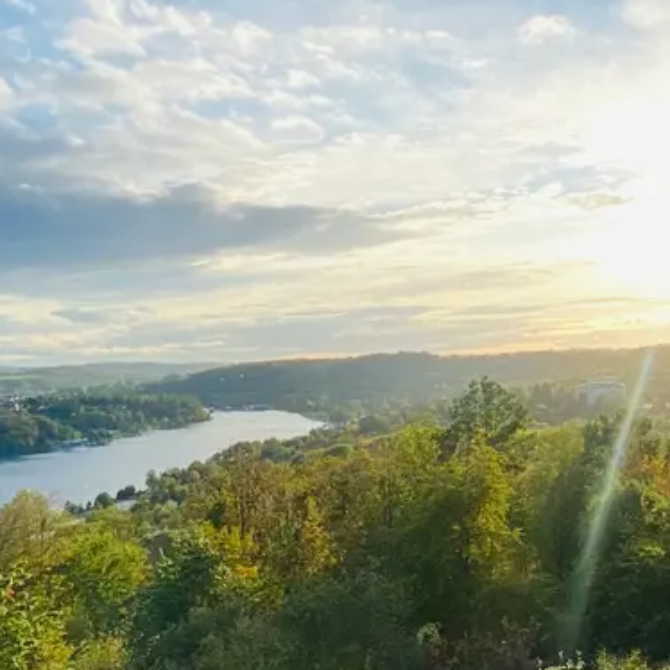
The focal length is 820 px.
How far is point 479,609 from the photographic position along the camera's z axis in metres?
24.9

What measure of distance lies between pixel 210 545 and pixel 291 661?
6.75m

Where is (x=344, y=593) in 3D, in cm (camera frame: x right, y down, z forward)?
(18, 647, 2063)

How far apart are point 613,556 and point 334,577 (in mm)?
8546

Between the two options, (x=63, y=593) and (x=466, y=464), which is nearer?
(x=466, y=464)

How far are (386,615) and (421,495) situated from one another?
5113 millimetres

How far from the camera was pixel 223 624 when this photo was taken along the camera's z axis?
21.8m

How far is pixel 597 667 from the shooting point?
20668mm

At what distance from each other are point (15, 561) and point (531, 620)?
20.3 metres

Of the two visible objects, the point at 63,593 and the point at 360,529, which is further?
the point at 63,593

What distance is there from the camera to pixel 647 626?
24030 millimetres

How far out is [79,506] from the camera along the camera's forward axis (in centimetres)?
7113

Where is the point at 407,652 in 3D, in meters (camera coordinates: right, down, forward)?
(1.72, 7.88, 20.60)

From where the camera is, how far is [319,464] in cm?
3495

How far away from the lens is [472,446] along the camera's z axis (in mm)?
29481

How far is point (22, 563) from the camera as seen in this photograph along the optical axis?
32.1 metres

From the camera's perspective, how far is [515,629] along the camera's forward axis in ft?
80.4

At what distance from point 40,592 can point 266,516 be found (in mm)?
9468

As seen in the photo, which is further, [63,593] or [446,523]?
[63,593]

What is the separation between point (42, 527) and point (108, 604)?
530 centimetres

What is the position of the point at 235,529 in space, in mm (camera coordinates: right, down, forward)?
(-3781, 7283, 30529)
